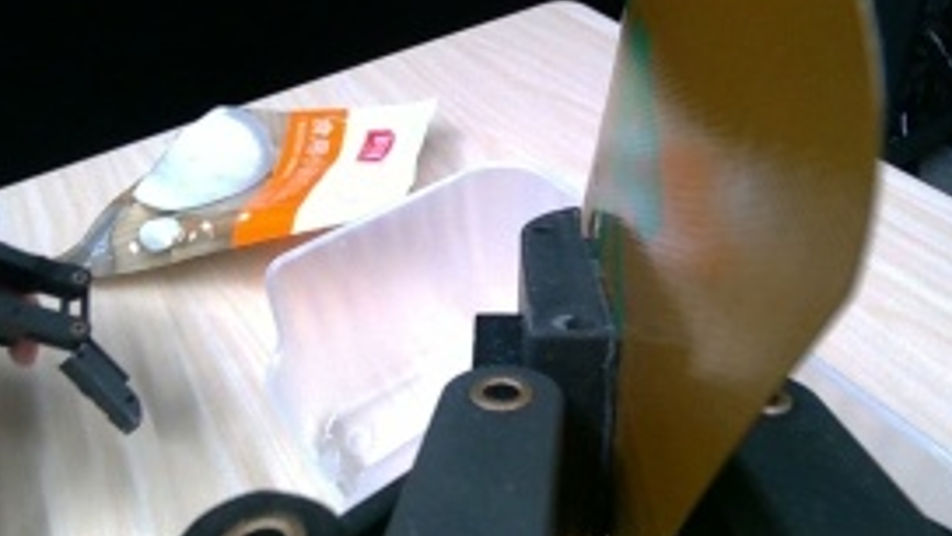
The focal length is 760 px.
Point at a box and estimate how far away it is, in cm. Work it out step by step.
Pixel: (383, 303)
Edge pixels: (293, 427), (476, 170)
Size in the image = √((476 - 293)² + (427 - 170)²) = 315 px
True size ≈ 14.2 cm
Depth = focal length × true size / size in the image = 760 × 14.2 / 315 = 34.3 cm
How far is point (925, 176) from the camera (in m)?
1.544
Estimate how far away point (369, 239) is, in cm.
32.5
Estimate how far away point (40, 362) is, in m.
0.389
